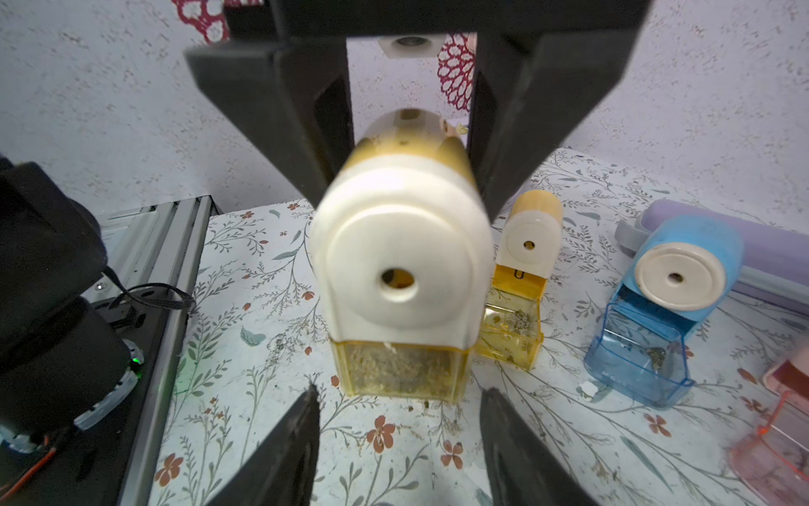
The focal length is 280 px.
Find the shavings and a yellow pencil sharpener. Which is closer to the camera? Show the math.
Shavings: pixel (385, 363), depth ~ 9.1 cm
Yellow pencil sharpener: pixel (401, 245), depth ~ 6.2 cm
Compare the depths: 6.2 < 9.1
Closer to the camera: yellow pencil sharpener
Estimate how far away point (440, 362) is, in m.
0.090
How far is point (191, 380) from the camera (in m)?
0.213
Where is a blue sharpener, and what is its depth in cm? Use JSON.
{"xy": [683, 267], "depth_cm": 20.3}
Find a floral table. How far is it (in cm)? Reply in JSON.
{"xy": [262, 280], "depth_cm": 29.9}
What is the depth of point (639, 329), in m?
0.250
